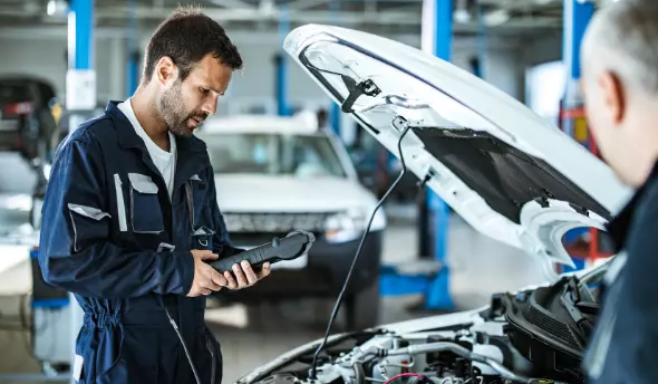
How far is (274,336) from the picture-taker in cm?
589

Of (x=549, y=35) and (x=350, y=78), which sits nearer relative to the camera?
(x=350, y=78)

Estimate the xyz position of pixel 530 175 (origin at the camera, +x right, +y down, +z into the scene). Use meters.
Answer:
(0.53, -0.04, 2.09)

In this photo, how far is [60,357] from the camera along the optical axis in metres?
4.74

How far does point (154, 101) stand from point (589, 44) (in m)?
1.34

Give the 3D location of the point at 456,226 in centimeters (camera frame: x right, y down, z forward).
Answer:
(218, 58, 1353)

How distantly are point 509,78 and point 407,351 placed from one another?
20629mm

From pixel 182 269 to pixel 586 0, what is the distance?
5.58m

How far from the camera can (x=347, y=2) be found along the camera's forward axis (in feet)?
52.0

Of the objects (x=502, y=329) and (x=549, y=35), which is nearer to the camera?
(x=502, y=329)

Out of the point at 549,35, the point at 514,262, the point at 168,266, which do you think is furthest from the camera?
the point at 549,35

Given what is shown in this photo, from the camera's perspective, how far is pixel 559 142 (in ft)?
5.13

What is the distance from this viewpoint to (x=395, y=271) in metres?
6.36

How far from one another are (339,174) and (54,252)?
4.59 metres

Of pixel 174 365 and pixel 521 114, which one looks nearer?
pixel 521 114

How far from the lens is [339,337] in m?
2.94

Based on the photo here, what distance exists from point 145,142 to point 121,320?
1.61ft

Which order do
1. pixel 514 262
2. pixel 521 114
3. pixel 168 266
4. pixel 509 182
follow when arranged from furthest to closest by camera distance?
pixel 514 262, pixel 509 182, pixel 168 266, pixel 521 114

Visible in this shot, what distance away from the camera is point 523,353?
237 cm

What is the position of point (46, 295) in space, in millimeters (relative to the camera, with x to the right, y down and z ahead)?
(-1684, 614, 4718)

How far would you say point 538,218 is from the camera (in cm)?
242

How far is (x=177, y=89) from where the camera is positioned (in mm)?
2109

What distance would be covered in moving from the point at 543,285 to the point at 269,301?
4.62 meters
